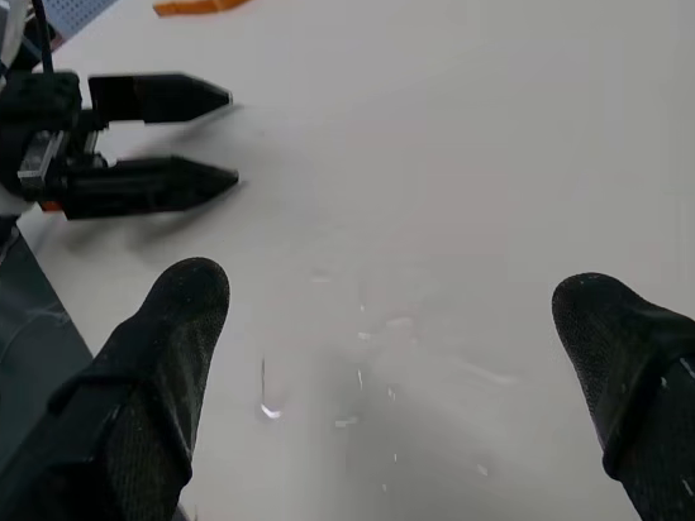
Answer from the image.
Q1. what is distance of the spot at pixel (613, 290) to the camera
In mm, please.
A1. roughly 89 mm

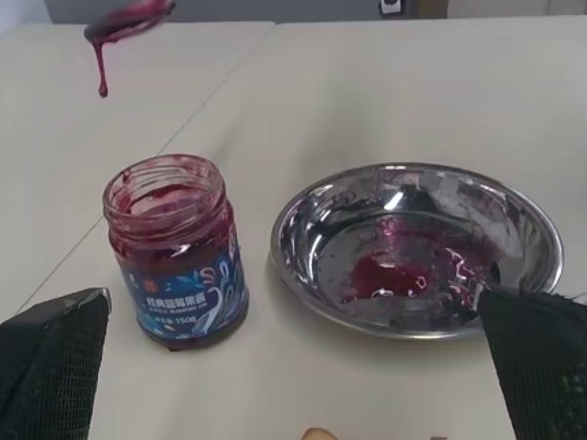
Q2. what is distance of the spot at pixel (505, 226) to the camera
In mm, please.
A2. roughly 290 mm

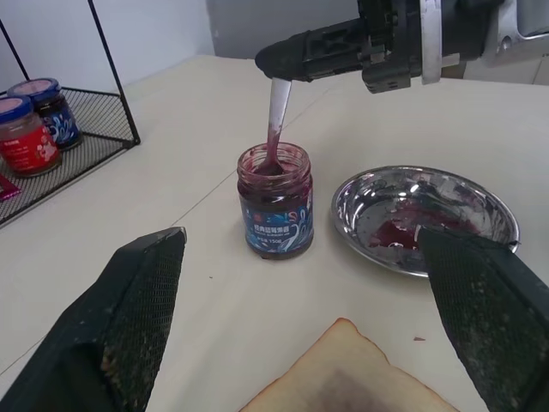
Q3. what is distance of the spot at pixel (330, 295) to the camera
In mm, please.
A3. roughly 242 mm

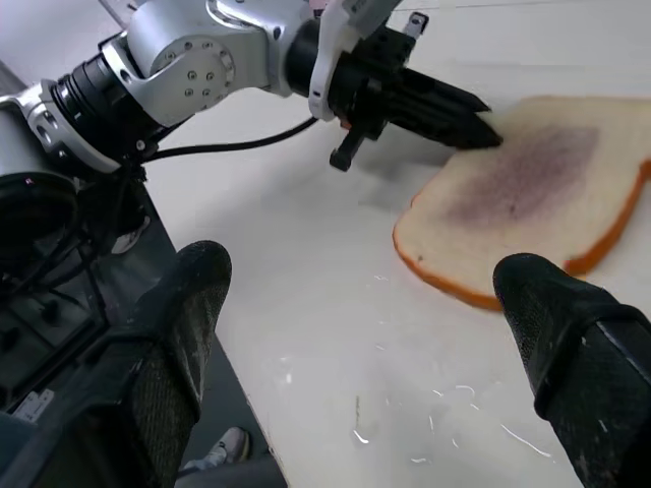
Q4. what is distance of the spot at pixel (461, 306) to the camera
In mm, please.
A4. roughly 195 mm

